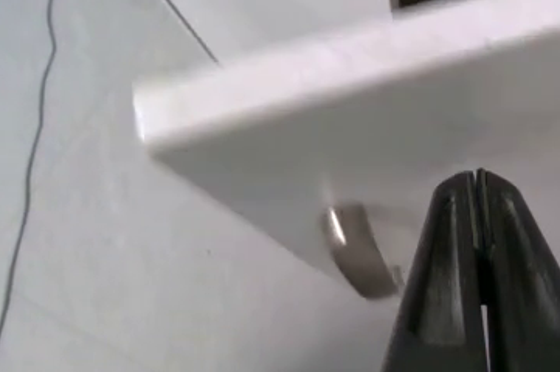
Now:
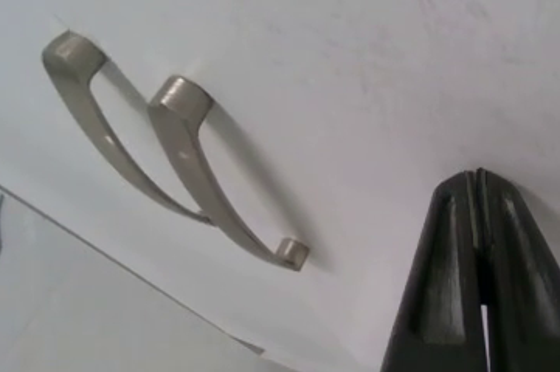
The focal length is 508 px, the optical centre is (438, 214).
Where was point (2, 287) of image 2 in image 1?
[61, 83]
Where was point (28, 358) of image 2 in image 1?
[91, 148]
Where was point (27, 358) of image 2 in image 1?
[90, 148]
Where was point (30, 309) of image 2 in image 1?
[89, 105]
